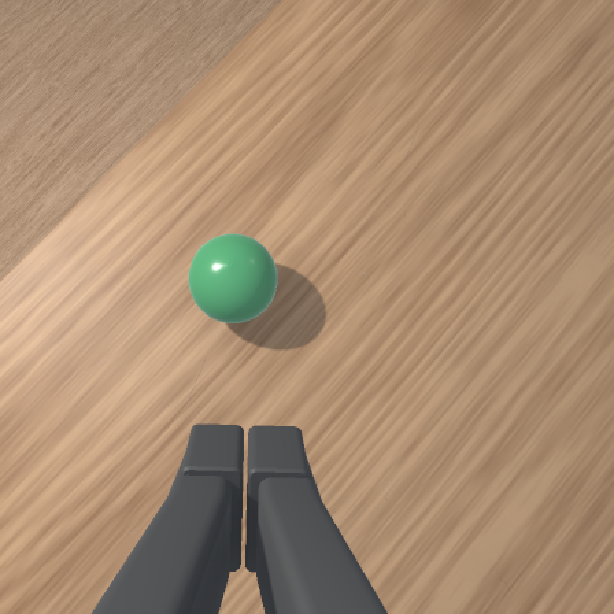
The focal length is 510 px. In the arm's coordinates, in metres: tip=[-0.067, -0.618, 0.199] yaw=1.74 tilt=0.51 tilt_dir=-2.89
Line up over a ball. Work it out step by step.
Ball: at (232, 278)
Where the gripper would land: (262, 440)
Offset right in the image ≈ -0.022 m
Offset up in the image ≈ 0.109 m
Image right, in the arm's axes = (cos(yaw), sin(yaw)) = (cos(1.74), sin(1.74)) = (-0.168, 0.986)
Image up, in the arm's axes = (-sin(yaw), cos(yaw)) = (-0.986, -0.168)
Move = offset right × image right + offset up × image up = -0.022 × (-0.168, 0.986) + 0.109 × (-0.986, -0.168) = (-0.104, -0.040) m
Target = tip + move = (-0.067, -0.618) + (-0.104, -0.040) = (-0.171, -0.658) m
Distance to move = √((-0.104)² + (-0.040)²) = 0.111 m
Lined up before moving (within 0.02 m)? 0.111 ≥ 0.02, so no
